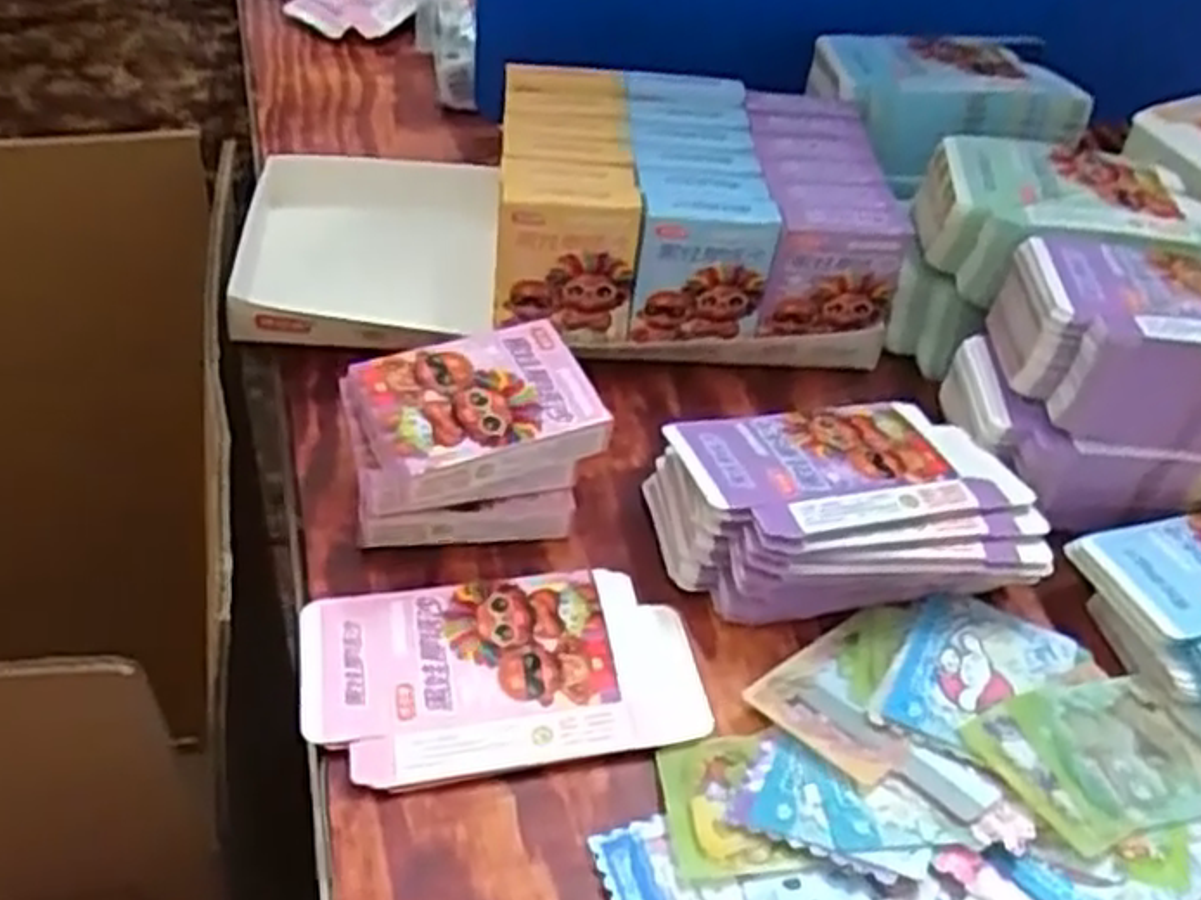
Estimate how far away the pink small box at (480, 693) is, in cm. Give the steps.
Opposite edges: (298, 703), (694, 656)
Actual size ≈ 15.8 cm
Apparent size = sqrt((694 - 298)^2 + (703 - 656)^2) = 399 px
Focal length ≈ 1150 px
Depth = focal length * actual size / apparent size = 1150 * 15.8 / 399 = 45.5 cm
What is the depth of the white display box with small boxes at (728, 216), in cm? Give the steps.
Opposite edges: (496, 221), (907, 221)
Actual size ≈ 22.3 cm
Apparent size = 907 - 496 = 411 px
Depth = focal length * actual size / apparent size = 1150 * 22.3 / 411 = 62.4 cm
